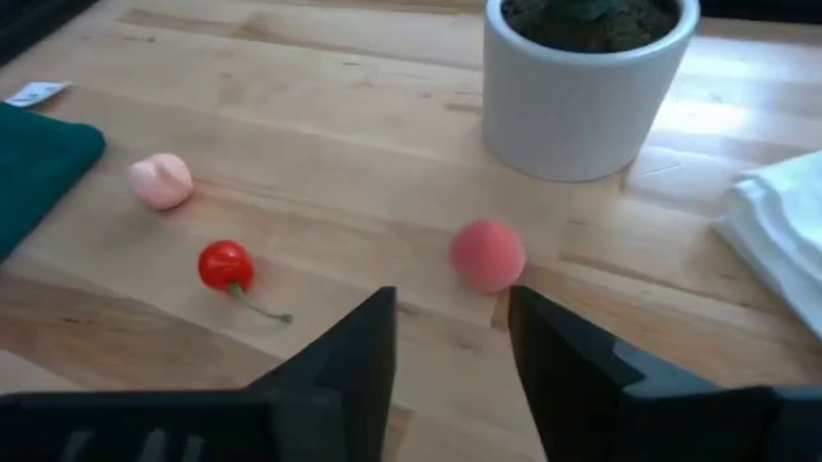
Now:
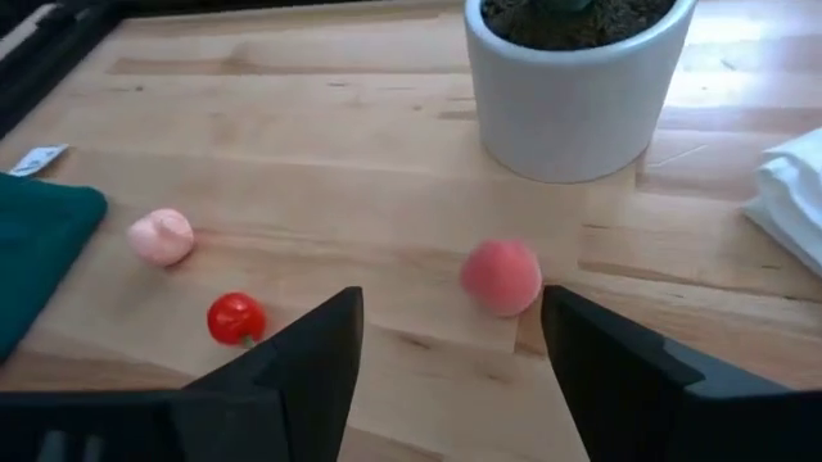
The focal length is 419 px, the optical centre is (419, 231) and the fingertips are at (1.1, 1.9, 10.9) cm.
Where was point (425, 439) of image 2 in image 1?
[400, 396]
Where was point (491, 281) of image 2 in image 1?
[476, 260]
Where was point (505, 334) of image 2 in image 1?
[484, 308]
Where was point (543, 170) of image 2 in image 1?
[538, 165]
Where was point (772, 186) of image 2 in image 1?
[741, 204]
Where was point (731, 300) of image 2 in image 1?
[693, 302]
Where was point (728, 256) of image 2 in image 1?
[695, 263]
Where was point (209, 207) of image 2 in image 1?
[209, 160]
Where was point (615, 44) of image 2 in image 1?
[621, 53]
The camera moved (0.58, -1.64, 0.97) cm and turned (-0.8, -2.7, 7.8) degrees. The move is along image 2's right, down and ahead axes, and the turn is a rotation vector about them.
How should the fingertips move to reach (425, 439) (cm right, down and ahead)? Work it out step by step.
In image 1: (400, 396)
Lens distortion: small
With the camera's turn undone = (400, 396) rotated by (0.8, 2.7, -7.8) degrees = (442, 389)
Parallax in y = 389 - 439 = -50 px
Pixels from centre = 389 - 231 = 158 px
Depth = (focal length · move down - pixels from centre · move ahead) / parallax = (419 · (-1.64) - 158 · 0.97) / (-50) = (-687.16 - 153.26) / (-50) = -840.42 / (-50) = 16.8 cm
Right of the camera = (x - centre x) · depth / focal length = (425 - 419) · 16.8 / 419 = 0.2 cm
Down from the camera = (y - centre y) · depth / focal length = (439 - 231) · 16.8 / 419 = 8.3 cm
From the fingertips = (right, down, depth) - fingertips = (0.2, 8.3, 16.8) - (1.1, 1.9, 10.9) = (-0.9, 6.4, 5.9) cm
If I closed now, would that point be between the fingertips? no
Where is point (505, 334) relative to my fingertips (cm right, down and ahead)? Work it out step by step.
In image 1: (484, 308)
Lens distortion: small
With the camera's turn undone = (484, 308) rotated by (0.8, 2.7, -7.8) degrees = (514, 292)
Parallax in y = 292 - 334 = -42 px
Pixels from centre = 292 - 231 = 61 px
Depth = (focal length · move down - pixels from centre · move ahead) / parallax = (419 · (-1.64) - 61 · 0.97) / (-42) = (-687.16 - 59.17) / (-42) = -746.33 / (-42) = 17.8 cm
Right of the camera = (x - centre x) · depth / focal length = (505 - 419) · 17.8 / 419 = 3.7 cm
Down from the camera = (y - centre y) · depth / focal length = (334 - 231) · 17.8 / 419 = 4.4 cm
From the fingertips = (right, down, depth) - fingertips = (3.7, 4.4, 17.8) - (1.1, 1.9, 10.9) = (2.6, 2.5, 6.9) cm
If I closed now, would that point be between the fingertips? no
